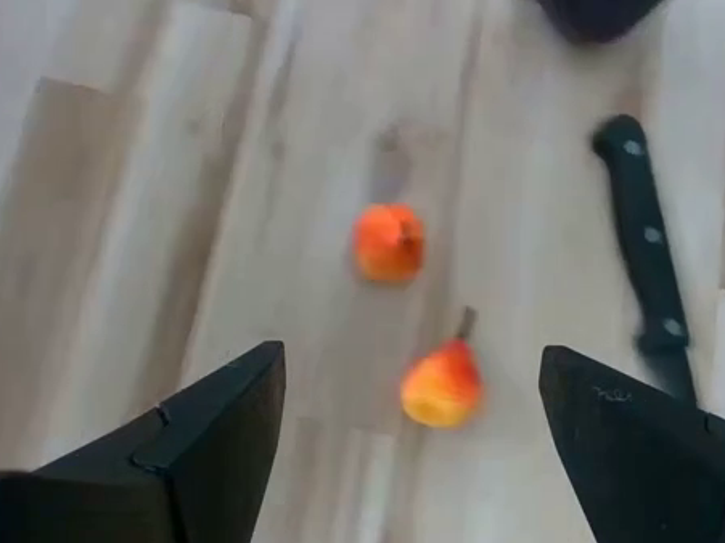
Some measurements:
gripper tip distance to the small fruit seen at x=442, y=389 - 83 mm.
